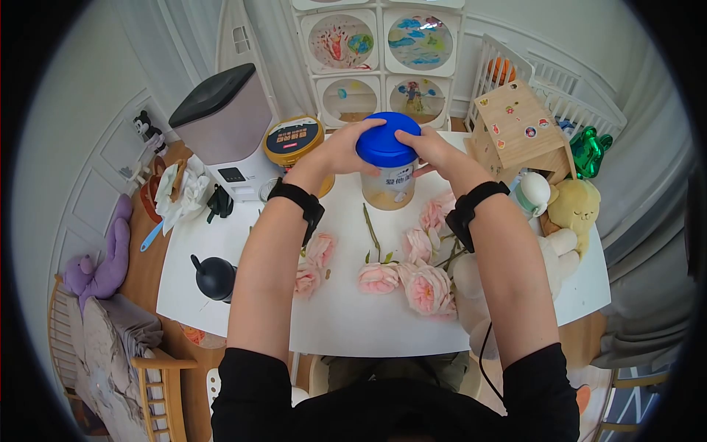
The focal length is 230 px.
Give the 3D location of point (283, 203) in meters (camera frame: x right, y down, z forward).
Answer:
(-0.086, -0.023, 0.253)

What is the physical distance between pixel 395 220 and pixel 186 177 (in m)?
0.570

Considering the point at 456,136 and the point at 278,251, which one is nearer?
the point at 278,251

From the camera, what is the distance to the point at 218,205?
0.553 metres

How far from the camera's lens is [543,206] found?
30.4cm

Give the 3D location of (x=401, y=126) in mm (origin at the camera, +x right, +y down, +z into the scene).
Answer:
(79, -179, 384)

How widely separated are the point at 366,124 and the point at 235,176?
1.055 feet

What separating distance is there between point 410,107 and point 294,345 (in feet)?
5.308

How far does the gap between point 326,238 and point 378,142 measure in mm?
207

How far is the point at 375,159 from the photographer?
0.376 meters

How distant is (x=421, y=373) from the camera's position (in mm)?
476

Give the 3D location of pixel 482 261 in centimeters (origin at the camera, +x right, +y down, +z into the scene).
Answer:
(14.7, 4.4, 23.5)

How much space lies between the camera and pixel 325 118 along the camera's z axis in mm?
1650

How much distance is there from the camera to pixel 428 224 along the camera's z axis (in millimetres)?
456

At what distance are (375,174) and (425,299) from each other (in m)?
0.233

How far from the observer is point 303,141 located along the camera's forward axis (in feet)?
1.361

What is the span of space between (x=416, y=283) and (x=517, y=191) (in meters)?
0.257

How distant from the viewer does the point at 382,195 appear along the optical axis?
0.477m

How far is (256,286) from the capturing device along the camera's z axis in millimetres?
212
